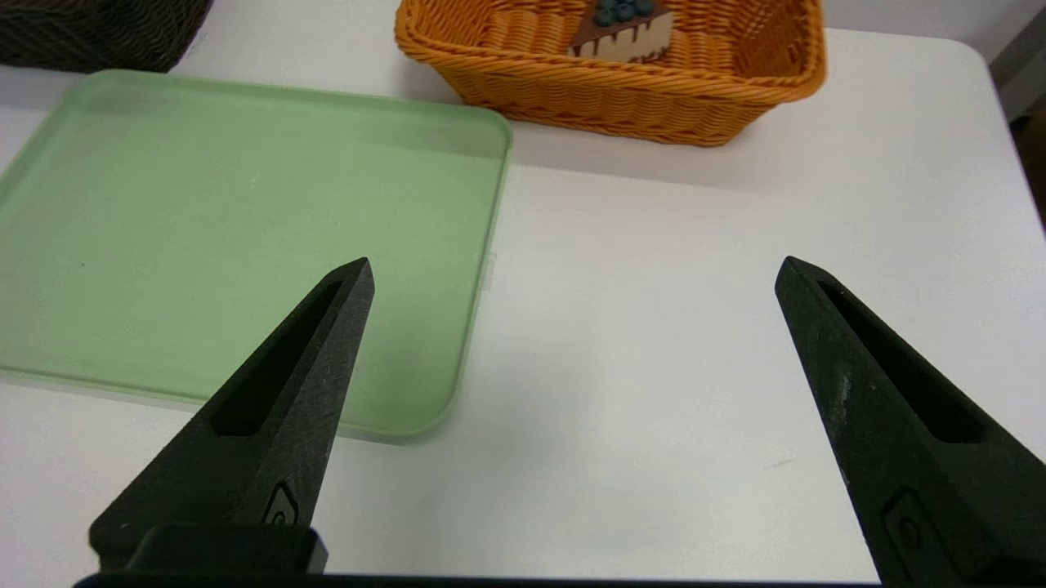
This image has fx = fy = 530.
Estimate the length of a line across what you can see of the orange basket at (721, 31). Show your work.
Real span ~ 26.1 cm
Opposite edges: (439, 73), (824, 73)
Span in pixels = 824 - 439 = 385 px
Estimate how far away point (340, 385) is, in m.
0.100
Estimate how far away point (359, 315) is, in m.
0.111
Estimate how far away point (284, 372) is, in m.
0.087
